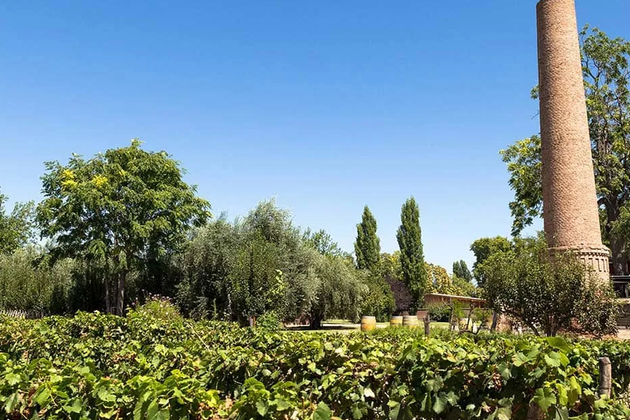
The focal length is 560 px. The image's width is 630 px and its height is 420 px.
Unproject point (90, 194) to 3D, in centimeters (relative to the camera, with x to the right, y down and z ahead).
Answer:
(-932, -63, 2306)

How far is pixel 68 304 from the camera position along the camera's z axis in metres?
27.9

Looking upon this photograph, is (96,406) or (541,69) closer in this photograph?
(96,406)

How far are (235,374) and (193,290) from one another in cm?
2069

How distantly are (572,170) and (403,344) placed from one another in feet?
46.9

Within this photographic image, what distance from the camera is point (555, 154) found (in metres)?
16.6

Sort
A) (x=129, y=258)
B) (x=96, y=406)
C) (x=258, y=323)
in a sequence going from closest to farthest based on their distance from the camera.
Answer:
(x=96, y=406) < (x=258, y=323) < (x=129, y=258)

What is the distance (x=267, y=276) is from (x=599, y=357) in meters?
17.2

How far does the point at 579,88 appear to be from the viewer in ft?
56.0

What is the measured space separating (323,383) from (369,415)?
35 cm

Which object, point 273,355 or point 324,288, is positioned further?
point 324,288

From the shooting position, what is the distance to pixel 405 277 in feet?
150

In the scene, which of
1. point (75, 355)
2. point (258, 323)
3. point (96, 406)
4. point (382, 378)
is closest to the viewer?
point (96, 406)

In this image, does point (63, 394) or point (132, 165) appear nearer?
point (63, 394)

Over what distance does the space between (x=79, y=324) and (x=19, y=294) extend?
22.7 meters

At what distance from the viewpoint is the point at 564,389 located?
9.90 feet

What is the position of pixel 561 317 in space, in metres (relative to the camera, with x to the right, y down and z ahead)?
(5.77, 2.50, 13.20)

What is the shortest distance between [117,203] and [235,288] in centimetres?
633

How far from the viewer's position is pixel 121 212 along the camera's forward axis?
77.7ft

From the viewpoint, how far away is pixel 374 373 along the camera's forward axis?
354 centimetres

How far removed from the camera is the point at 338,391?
11.2 ft

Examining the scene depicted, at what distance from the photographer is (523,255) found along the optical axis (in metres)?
14.4

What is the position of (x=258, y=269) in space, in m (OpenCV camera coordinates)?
(-2.23, 2.33, 22.07)
